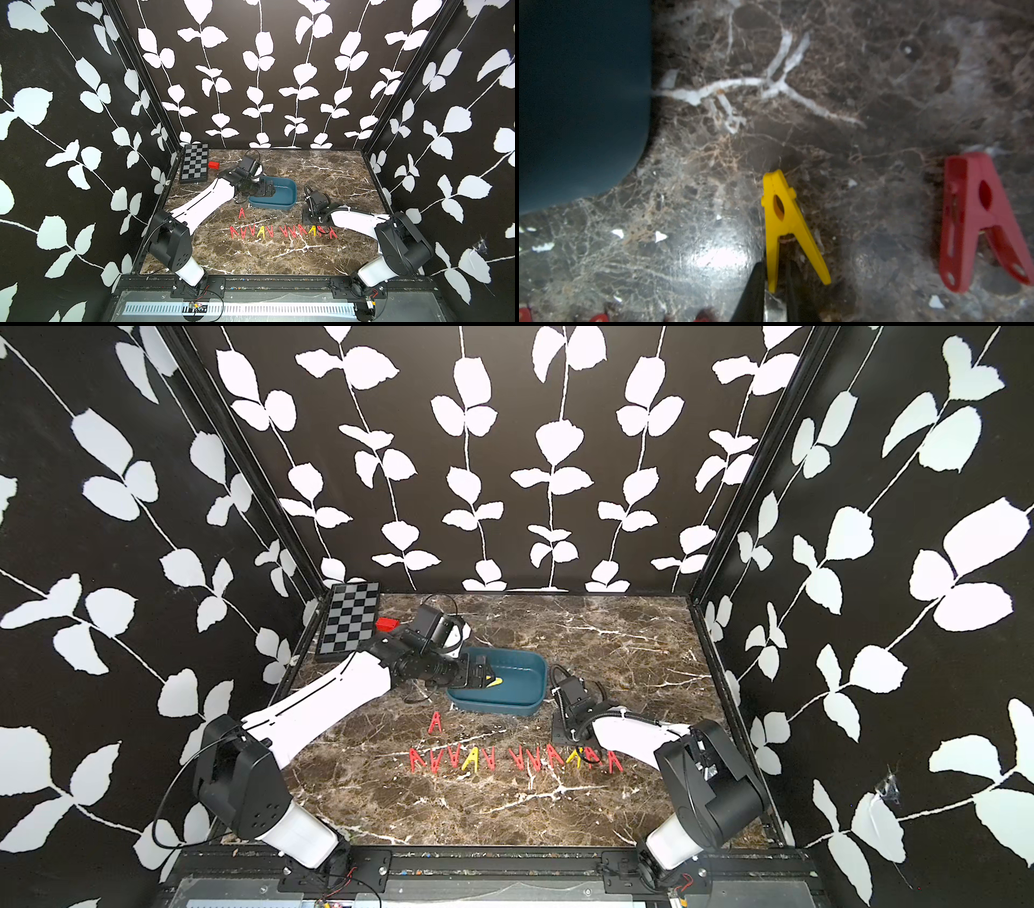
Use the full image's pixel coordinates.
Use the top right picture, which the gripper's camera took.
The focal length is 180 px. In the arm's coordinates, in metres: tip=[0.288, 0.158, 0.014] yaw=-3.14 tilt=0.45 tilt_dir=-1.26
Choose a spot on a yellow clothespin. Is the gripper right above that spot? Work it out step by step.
Yellow clothespin: at (784, 220)
Where the gripper would land: (774, 268)
Gap right in the image ≈ 0.005 m
Gap up in the image ≈ 0.027 m
Image right, in the arm's axes = (cos(yaw), sin(yaw)) = (cos(-3.14), sin(-3.14)) = (-1.000, -0.002)
Image up, in the arm's axes = (-sin(yaw), cos(yaw)) = (0.002, -1.000)
Move = gap right × image right + gap up × image up = 0.005 × (-1.000, -0.002) + 0.027 × (0.002, -1.000) = (-0.005, -0.027) m
Target = tip + move = (0.288, 0.158) + (-0.005, -0.027) = (0.283, 0.131) m
Length of the move = √((-0.005)² + (-0.027)²) = 0.027 m
Lined up (within 0.02 m)? 0.027 ≥ 0.02, so no
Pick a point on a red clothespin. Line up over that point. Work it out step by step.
Red clothespin: at (976, 217)
Where the gripper would land: (774, 268)
Gap right in the image ≈ 0.084 m
Gap up in the image ≈ 0.032 m
Image right, in the arm's axes = (cos(yaw), sin(yaw)) = (cos(-3.14), sin(-3.14)) = (-1.000, -0.002)
Image up, in the arm's axes = (-sin(yaw), cos(yaw)) = (0.002, -1.000)
Move = gap right × image right + gap up × image up = 0.084 × (-1.000, -0.002) + 0.032 × (0.002, -1.000) = (-0.084, -0.032) m
Target = tip + move = (0.288, 0.158) + (-0.084, -0.032) = (0.204, 0.126) m
Length of the move = √((-0.084)² + (-0.032)²) = 0.090 m
Lined up before moving (within 0.02 m)? 0.090 ≥ 0.02, so no
